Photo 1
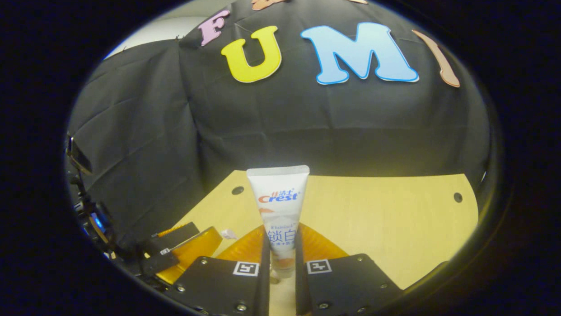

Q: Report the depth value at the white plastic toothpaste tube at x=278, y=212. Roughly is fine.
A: 10 centimetres
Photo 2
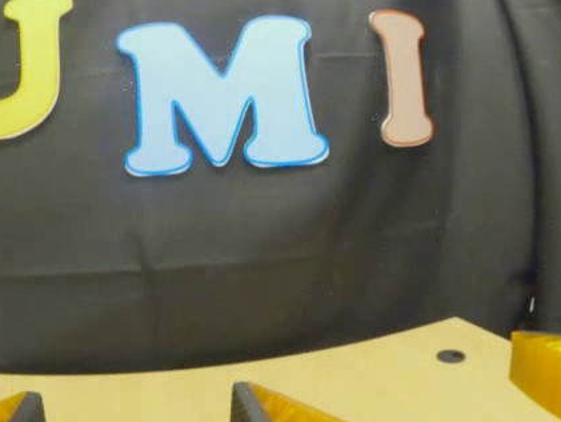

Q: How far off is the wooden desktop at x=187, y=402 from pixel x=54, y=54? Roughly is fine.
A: 73 centimetres
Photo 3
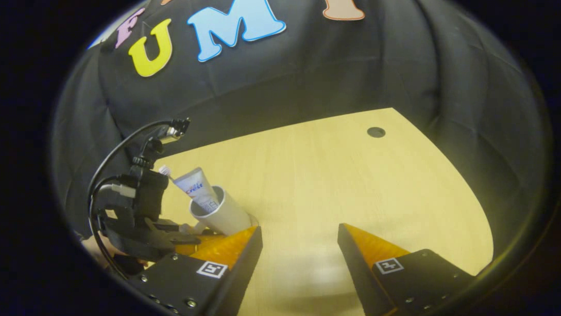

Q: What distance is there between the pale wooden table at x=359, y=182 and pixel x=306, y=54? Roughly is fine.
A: 47 centimetres
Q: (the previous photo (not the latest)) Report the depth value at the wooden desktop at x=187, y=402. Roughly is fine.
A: 60 centimetres
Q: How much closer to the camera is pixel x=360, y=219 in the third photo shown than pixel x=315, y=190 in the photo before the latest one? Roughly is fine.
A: 61 centimetres
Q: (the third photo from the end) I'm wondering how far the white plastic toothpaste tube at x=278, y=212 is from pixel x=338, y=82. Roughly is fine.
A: 49 centimetres
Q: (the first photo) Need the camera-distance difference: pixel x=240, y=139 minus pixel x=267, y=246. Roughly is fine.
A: 61 centimetres
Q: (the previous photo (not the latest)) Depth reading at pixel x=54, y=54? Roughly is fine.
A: 65 centimetres
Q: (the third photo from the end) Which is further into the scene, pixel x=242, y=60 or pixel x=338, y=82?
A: Pixel x=242, y=60
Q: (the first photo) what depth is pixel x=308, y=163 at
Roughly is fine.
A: 61 centimetres
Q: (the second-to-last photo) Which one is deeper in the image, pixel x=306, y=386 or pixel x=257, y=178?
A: Pixel x=257, y=178
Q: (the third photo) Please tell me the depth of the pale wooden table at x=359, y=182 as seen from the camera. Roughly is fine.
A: 32 centimetres
